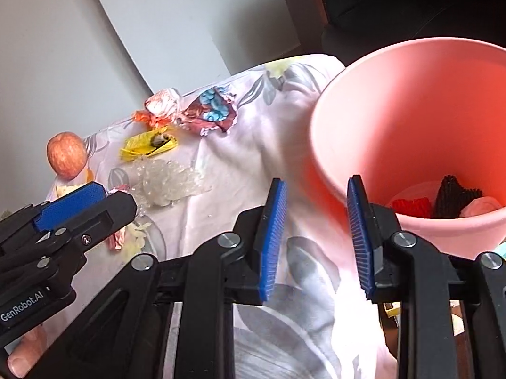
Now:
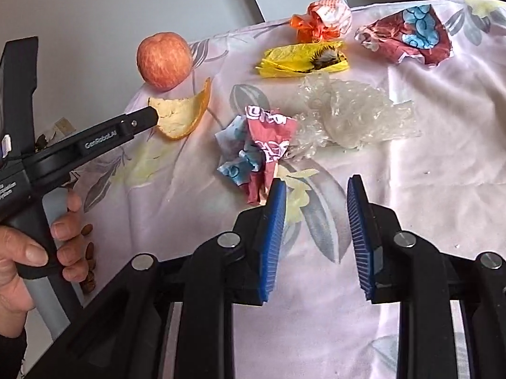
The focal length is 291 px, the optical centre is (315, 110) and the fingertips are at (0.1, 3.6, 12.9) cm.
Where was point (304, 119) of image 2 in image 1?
[134, 190]
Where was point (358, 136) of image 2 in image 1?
[160, 197]
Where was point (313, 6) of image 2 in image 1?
[146, 103]
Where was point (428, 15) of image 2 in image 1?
[216, 94]
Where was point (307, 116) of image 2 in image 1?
[136, 188]
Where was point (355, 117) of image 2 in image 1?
[155, 185]
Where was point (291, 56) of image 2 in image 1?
[138, 143]
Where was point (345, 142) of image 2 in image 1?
[157, 202]
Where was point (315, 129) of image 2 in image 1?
[141, 196]
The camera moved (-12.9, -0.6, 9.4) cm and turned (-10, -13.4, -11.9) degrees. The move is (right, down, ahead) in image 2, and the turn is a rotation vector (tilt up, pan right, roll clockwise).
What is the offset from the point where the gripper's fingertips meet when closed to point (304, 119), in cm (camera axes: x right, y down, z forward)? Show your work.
Same point in image 1: (134, 190)
Lens distortion: too large to triangulate
Depth ≈ 21.3 cm
Right of the camera = (x − centre x) × depth ÷ focal length = (304 − 315) × 21.3 ÷ 291 = -0.8 cm
Down from the camera = (y − centre y) × depth ÷ focal length = (119 − 110) × 21.3 ÷ 291 = 0.7 cm
From the fingertips = (right, down, depth) − fingertips = (-0.8, 0.7, 21.3) − (0.1, 3.6, 12.9) = (-0.9, -2.9, 8.4) cm
Between the fingers? no
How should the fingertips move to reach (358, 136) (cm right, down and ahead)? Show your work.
Same point in image 1: (160, 197)
Lens distortion: too large to triangulate
Depth ≈ 19.4 cm
Right of the camera = (x − centre x) × depth ÷ focal length = (358 − 315) × 19.4 ÷ 291 = 2.9 cm
Down from the camera = (y − centre y) × depth ÷ focal length = (136 − 110) × 19.4 ÷ 291 = 1.7 cm
From the fingertips = (right, down, depth) − fingertips = (2.9, 1.7, 19.4) − (0.1, 3.6, 12.9) = (2.8, -1.9, 6.5) cm
Between the fingers? no
